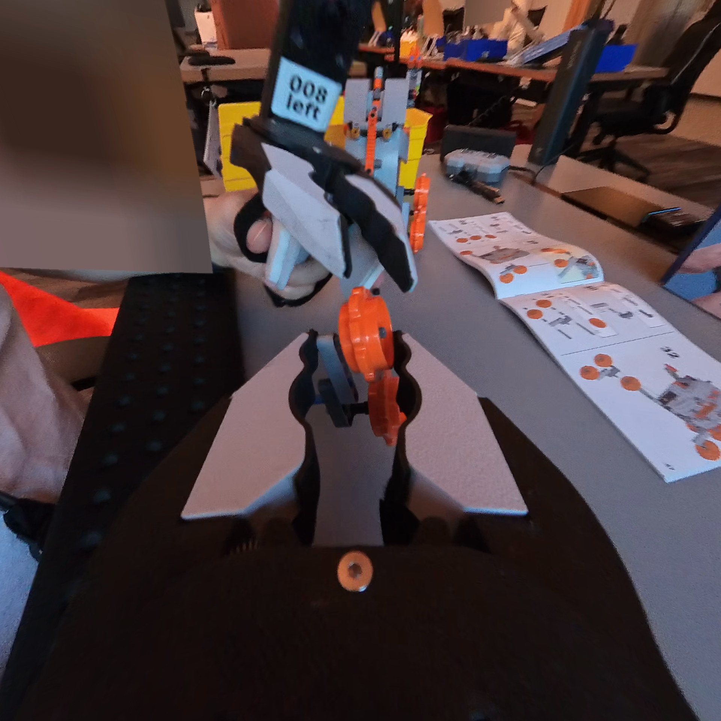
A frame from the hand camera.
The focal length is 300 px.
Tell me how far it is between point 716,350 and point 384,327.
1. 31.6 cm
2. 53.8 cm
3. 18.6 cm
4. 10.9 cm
1
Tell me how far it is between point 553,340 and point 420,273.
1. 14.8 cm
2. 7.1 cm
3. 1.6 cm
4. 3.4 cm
1
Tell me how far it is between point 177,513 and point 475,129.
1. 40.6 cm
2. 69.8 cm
2
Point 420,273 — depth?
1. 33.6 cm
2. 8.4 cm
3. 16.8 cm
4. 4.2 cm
1
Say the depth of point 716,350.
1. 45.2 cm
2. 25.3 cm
2
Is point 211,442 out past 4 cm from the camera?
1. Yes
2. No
1
